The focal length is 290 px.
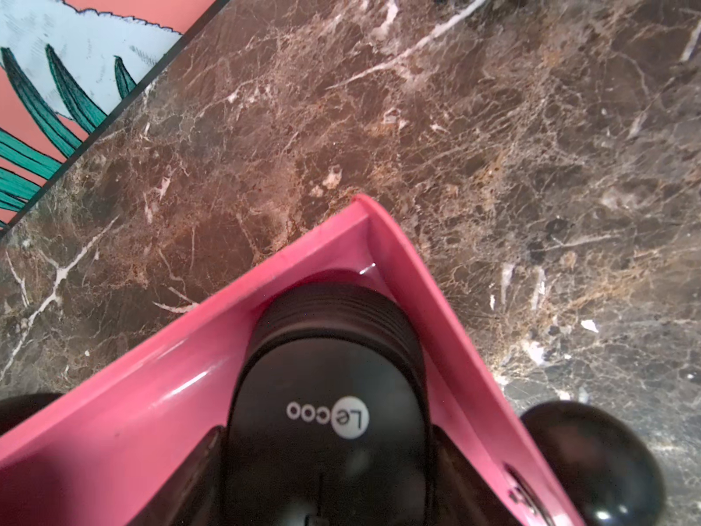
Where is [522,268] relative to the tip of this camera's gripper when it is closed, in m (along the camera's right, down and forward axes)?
(0.111, -0.050, 0.095)

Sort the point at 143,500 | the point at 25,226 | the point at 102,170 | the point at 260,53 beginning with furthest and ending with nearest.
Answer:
1. the point at 25,226
2. the point at 102,170
3. the point at 260,53
4. the point at 143,500

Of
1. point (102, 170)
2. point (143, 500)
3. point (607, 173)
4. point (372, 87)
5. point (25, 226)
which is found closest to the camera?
point (143, 500)

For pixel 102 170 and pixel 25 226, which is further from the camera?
pixel 25 226

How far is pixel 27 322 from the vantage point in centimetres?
29.4

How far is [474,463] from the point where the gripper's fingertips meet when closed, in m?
0.05

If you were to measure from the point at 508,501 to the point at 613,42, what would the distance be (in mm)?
221

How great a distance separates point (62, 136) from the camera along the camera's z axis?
28.6cm

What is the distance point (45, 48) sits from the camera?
0.734ft

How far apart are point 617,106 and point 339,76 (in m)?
0.16

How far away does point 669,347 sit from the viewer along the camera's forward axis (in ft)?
0.57

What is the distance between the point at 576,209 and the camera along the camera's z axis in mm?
183

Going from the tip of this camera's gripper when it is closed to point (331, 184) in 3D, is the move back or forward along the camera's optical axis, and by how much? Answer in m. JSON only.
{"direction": "forward", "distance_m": 0.122}

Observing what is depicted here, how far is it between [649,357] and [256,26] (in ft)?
1.07

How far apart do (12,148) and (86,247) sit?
4.76 inches

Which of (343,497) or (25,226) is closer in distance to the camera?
(343,497)

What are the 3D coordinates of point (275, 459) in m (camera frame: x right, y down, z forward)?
(-0.020, 0.047, 0.073)

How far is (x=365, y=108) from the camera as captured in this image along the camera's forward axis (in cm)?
21.1

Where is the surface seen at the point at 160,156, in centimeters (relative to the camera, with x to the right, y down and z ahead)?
(-17.3, -9.0, 25.2)

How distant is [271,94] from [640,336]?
0.28 meters

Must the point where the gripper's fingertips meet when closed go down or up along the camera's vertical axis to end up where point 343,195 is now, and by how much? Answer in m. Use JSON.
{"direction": "up", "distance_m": 0.098}

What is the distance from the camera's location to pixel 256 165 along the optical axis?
0.23 meters

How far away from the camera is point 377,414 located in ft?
0.25

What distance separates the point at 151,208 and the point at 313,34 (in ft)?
0.64

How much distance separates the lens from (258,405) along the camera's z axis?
0.08 metres

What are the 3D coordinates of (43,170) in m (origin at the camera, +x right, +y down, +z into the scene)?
(-0.351, -0.098, 0.303)

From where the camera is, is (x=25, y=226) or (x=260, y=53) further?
(x=25, y=226)
